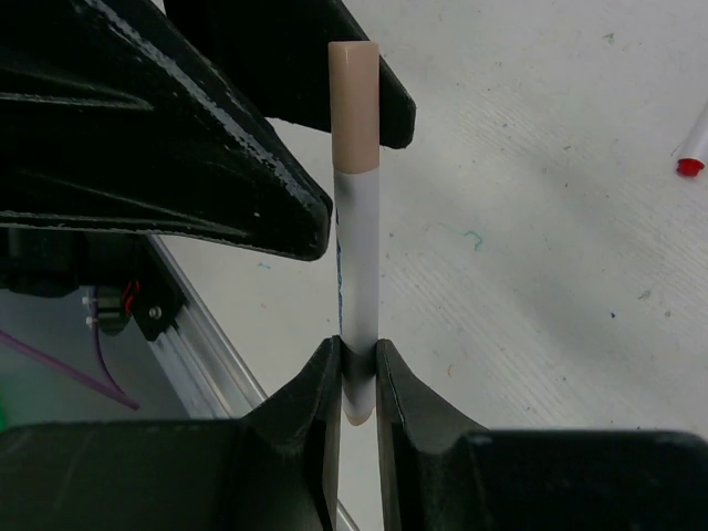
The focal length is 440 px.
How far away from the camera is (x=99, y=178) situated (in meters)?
0.081

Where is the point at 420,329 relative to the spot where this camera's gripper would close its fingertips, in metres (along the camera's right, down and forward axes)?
(0.044, 0.024, 0.171)

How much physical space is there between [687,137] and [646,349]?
122 mm

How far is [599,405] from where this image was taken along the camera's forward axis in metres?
0.260

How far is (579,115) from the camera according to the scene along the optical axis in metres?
0.271

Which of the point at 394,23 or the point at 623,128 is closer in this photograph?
the point at 623,128

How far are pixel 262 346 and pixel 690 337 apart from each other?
1.050ft

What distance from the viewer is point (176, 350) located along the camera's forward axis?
0.458m

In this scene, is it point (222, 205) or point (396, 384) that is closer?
point (222, 205)

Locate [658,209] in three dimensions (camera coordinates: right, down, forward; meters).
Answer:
(0.170, -0.036, 0.247)

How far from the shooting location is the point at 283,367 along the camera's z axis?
38.7 centimetres

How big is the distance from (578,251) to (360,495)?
244 millimetres

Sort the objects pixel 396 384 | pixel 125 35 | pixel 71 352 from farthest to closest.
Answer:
pixel 71 352
pixel 396 384
pixel 125 35

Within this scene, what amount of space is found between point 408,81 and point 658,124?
17.1cm

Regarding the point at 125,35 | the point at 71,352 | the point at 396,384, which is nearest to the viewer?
the point at 125,35

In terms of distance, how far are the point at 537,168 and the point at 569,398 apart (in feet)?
0.484

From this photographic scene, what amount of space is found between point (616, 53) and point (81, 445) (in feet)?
1.059

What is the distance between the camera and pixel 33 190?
84 millimetres

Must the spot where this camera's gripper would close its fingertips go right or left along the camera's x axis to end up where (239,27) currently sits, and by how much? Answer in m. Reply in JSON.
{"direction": "left", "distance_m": 0.031}

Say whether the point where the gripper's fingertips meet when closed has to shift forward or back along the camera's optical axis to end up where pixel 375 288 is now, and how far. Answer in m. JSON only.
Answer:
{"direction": "back", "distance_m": 0.021}

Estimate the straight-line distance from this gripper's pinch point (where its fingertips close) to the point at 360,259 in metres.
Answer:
0.036

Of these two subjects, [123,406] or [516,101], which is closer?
[516,101]

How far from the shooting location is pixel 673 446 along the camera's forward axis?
0.108ft

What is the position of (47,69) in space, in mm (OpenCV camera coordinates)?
(-50, -32, 67)

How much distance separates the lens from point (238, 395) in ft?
1.348

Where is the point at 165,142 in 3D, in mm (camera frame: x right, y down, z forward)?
(-32, -21, 70)

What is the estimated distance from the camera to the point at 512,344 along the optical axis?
28.7 centimetres
